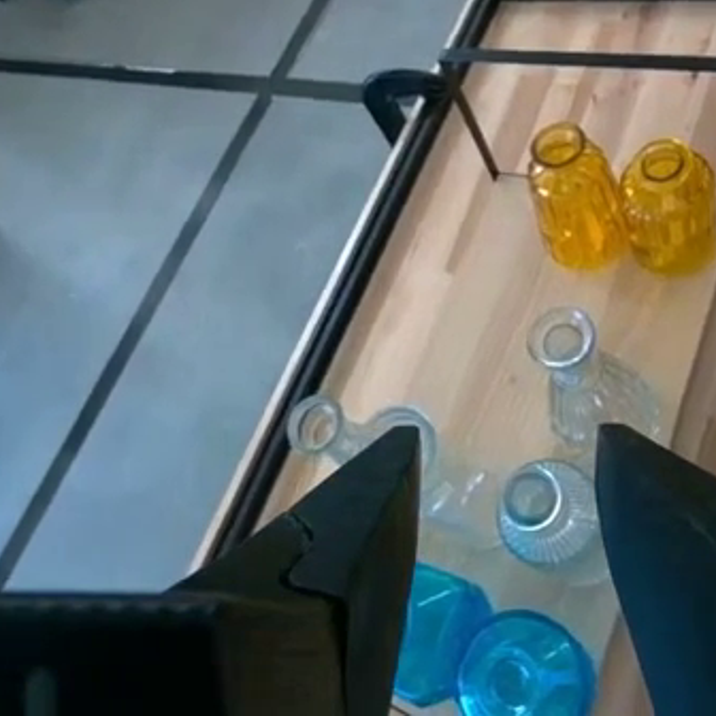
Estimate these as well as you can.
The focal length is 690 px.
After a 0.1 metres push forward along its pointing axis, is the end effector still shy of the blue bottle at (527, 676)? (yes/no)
Yes.

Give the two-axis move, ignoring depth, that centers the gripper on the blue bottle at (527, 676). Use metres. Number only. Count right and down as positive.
[0.025, 0.214]

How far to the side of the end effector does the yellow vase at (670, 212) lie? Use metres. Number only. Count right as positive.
0.124

